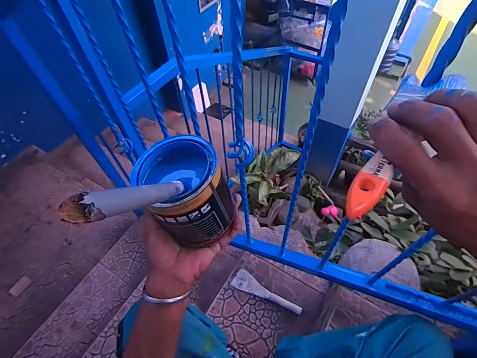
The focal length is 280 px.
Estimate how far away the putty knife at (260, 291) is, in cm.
90.7
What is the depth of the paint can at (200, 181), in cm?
38.0
